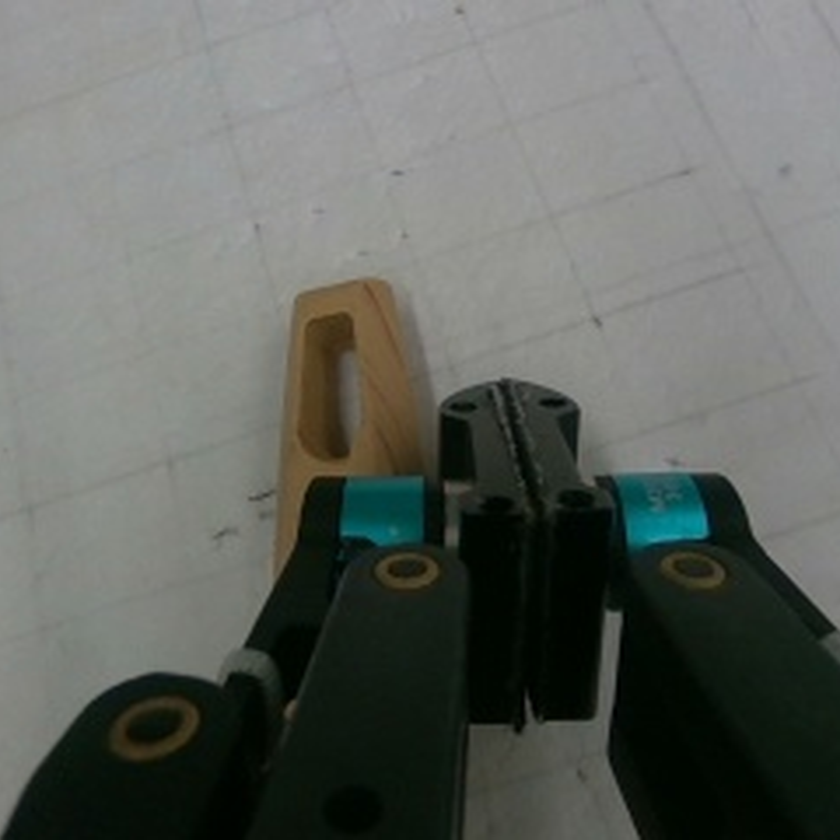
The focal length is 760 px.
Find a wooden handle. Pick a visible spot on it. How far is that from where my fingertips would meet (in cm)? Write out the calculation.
Where the fingertips would meet: pixel (483, 463), depth: about 11.2 cm
Wooden handle: pixel (344, 323), depth: about 9.8 cm
Ahead = object depth - fingertip depth = 9.8 - 11.2 = -1.4 cm
Right of the fingertips: about -1.9 cm
Down from the fingertips: about -1.9 cm
Straight-line distance = sqrt(ahead^2 + right^2 + down^2) = sqrt((-1.4)^2 + (-1.9)^2 + (-1.9)^2) = 3.0 cm
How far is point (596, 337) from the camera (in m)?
0.113
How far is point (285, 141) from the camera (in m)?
0.133
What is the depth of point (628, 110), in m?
0.125
